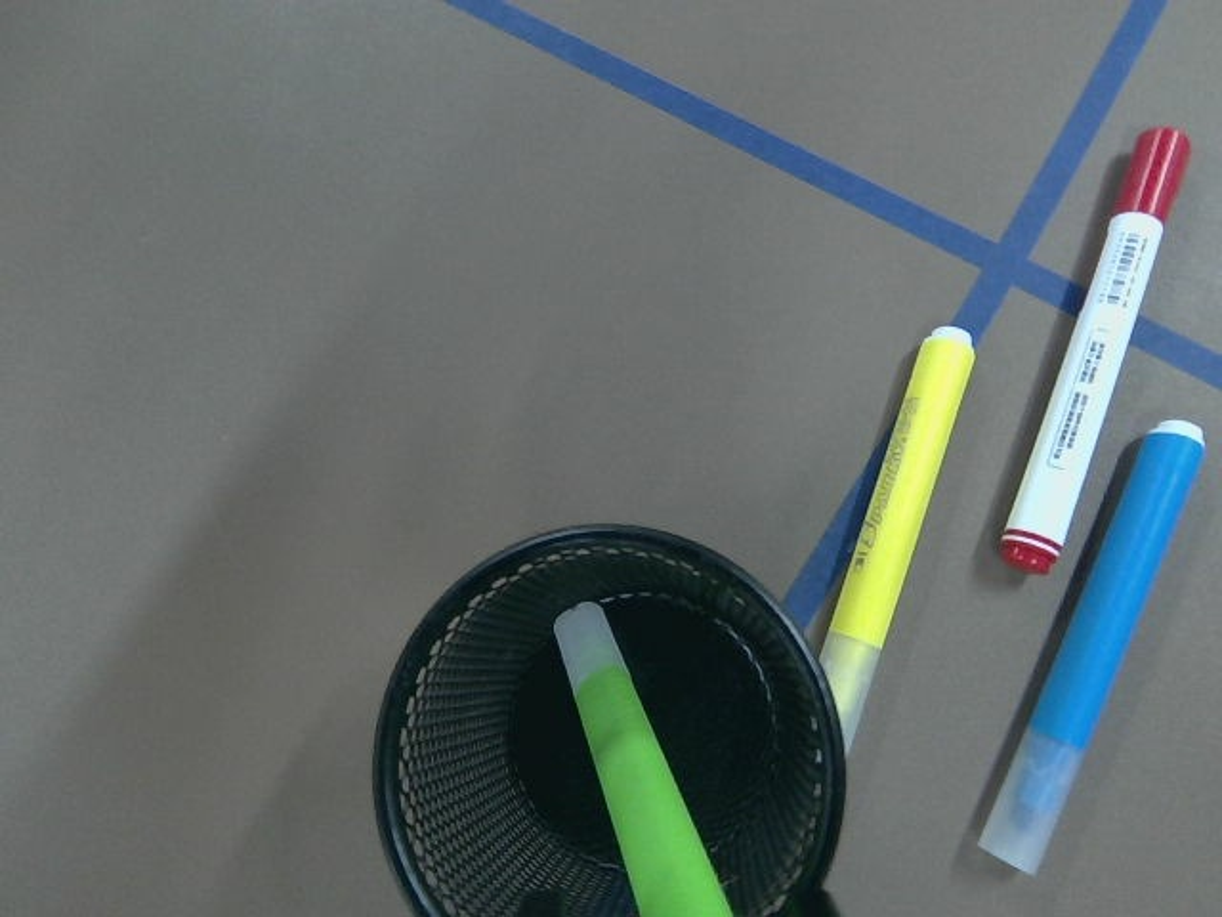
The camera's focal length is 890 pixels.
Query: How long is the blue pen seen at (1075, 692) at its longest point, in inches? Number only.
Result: 5.2
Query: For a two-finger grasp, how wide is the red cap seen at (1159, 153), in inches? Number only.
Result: 0.6
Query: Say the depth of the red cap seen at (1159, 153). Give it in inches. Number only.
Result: 10.6
